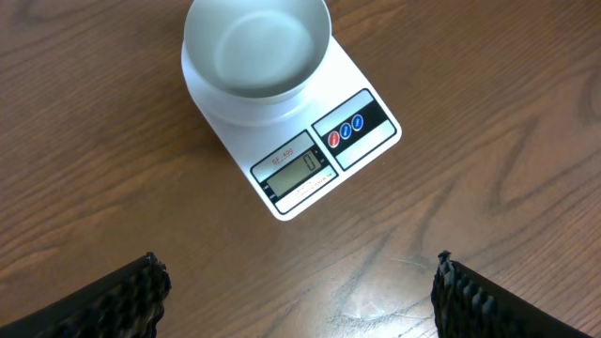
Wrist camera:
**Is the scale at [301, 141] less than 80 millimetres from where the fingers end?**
Nope.

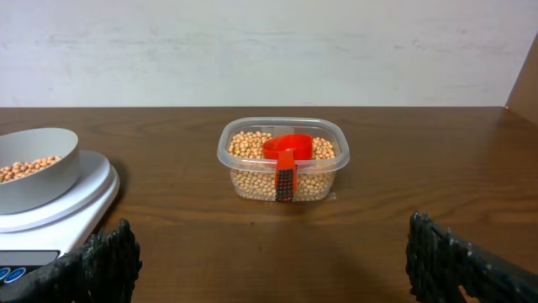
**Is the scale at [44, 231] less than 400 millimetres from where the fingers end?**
Yep.

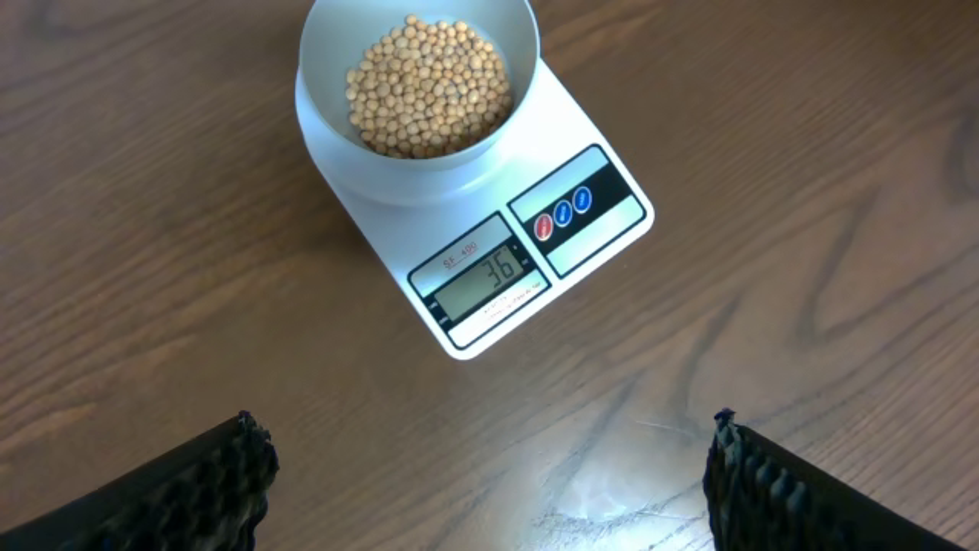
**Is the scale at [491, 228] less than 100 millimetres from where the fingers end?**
Nope.

